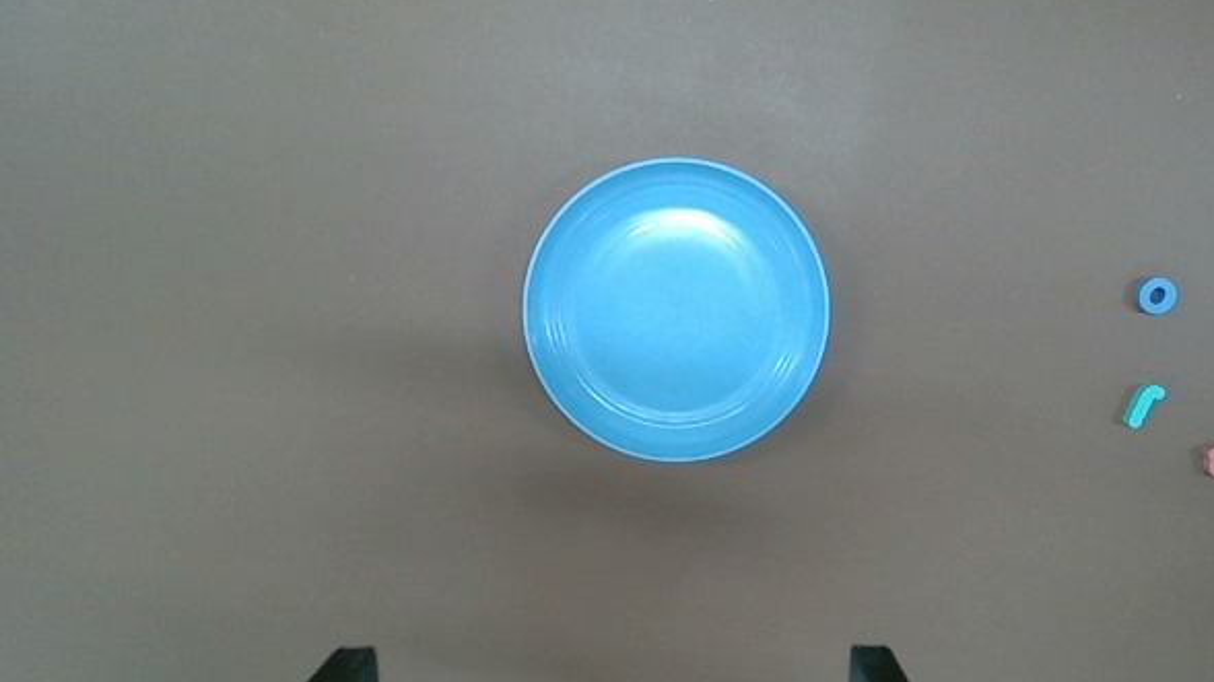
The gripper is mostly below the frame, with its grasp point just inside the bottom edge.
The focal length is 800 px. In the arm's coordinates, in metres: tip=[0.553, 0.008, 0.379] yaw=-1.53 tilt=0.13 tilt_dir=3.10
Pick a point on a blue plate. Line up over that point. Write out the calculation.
Blue plate: pixel (675, 299)
Spot straight below the gripper: (656, 332)
Offset right in the picture: about 0.013 m
Offset up in the picture: about 0.021 m
Picture right, in the arm's axes = (cos(yaw), sin(yaw)) = (cos(-1.53), sin(-1.53)) = (0.041, -0.999)
Picture up, in the arm's axes = (-sin(yaw), cos(yaw)) = (0.999, 0.041)
Move = offset right * picture right + offset up * picture up = 0.013 * (0.041, -0.999) + 0.021 * (0.999, 0.041) = (0.022, -0.012) m
New position = tip + move = (0.553, 0.008) + (0.022, -0.012) = (0.575, -0.004) m
Length of the move = sqrt(0.022^2 + (-0.012)^2) = 0.025 m
Lined up before moving (within 0.02 m)? 0.025 >= 0.02, so no
